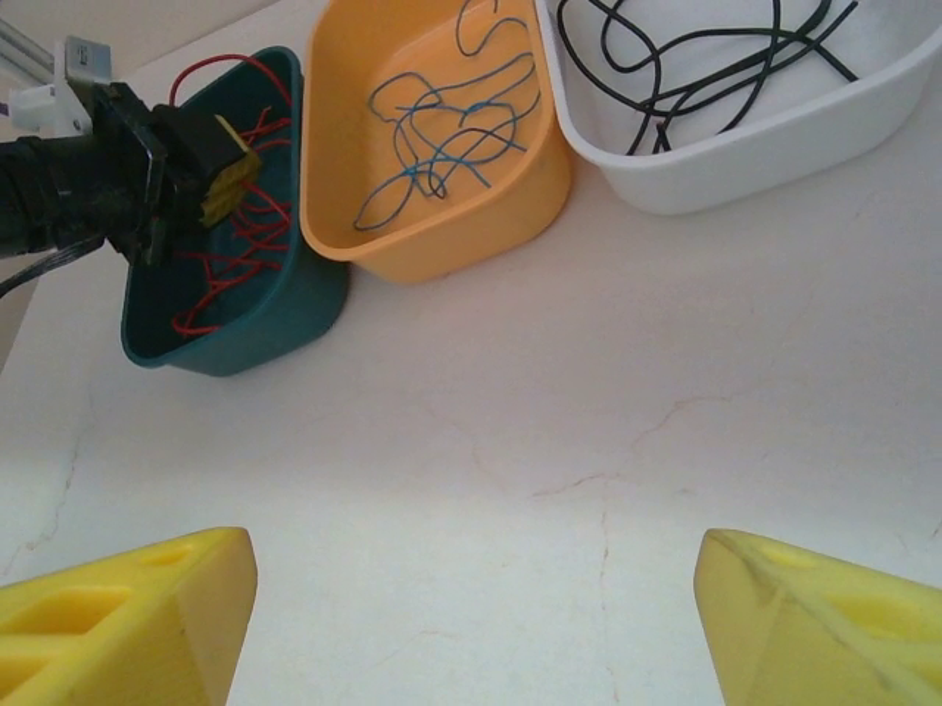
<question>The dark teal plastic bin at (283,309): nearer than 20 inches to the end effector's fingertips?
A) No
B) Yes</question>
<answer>B</answer>
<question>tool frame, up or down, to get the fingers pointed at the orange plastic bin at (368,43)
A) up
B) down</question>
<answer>A</answer>
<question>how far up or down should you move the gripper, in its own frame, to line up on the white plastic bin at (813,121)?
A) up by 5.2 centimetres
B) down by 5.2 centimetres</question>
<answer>A</answer>
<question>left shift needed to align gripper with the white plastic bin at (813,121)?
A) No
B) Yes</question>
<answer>A</answer>
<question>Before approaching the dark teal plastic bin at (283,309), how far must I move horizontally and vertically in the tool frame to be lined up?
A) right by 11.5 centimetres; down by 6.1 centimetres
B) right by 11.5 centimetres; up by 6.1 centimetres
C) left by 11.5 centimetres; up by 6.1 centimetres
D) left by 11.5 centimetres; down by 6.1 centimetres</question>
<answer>D</answer>
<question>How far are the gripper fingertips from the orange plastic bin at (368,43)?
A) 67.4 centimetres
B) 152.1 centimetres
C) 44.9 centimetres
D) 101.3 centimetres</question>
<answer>C</answer>
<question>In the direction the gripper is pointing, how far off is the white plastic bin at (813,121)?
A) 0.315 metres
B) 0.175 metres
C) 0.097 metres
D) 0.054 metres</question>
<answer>B</answer>
